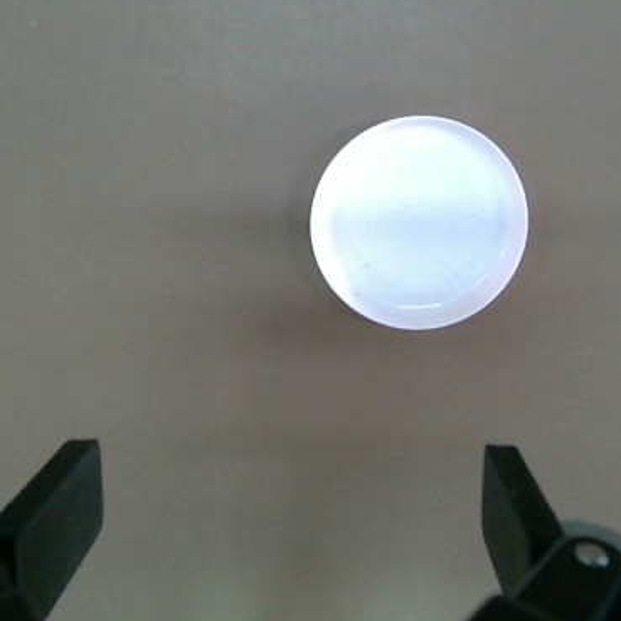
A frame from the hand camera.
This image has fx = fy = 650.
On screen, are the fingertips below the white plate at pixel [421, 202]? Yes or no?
yes
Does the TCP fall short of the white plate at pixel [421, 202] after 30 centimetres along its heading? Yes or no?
yes
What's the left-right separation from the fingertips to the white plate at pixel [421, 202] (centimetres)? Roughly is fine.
right by 8
